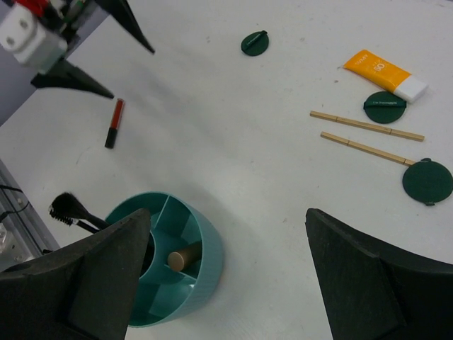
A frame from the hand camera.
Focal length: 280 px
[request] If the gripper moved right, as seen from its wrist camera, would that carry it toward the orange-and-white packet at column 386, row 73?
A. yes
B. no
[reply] A
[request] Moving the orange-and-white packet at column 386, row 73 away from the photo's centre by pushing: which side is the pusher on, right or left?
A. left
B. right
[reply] A
